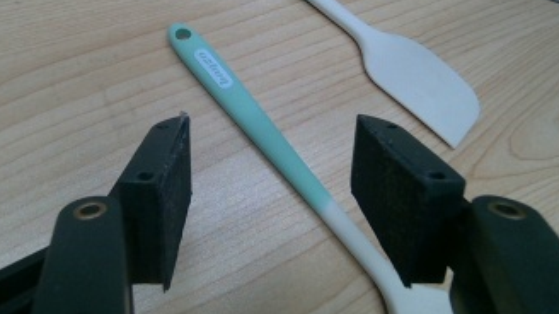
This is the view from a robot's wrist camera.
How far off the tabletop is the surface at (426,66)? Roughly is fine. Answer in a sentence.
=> Its height is 0 inches.
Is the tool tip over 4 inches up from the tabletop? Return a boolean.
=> False.
